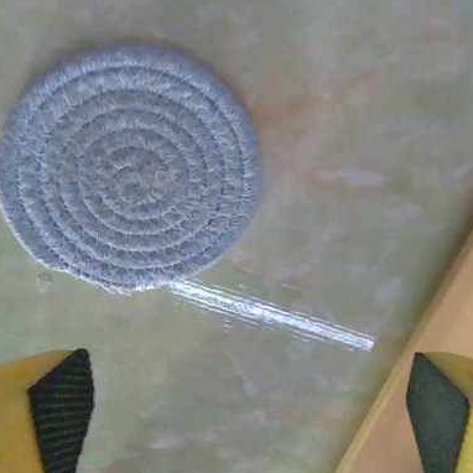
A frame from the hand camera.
What left-right shift would put the TCP in line with the blue-grey woven coaster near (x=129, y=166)? Roughly is fine. Tell me briefly. 5 cm left, roughly.
How much farther forward along the approach axis is the blue-grey woven coaster than the fingertips? Roughly is fine. Tell me briefly. 11 cm or so.
